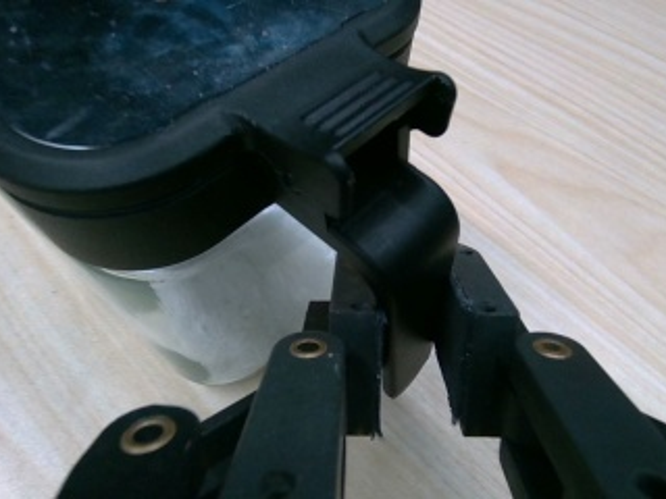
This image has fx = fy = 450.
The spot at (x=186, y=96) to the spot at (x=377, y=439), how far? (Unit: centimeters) 9.8
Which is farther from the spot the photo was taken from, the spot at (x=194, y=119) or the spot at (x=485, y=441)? spot at (x=485, y=441)
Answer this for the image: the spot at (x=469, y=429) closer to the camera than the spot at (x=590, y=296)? Yes.
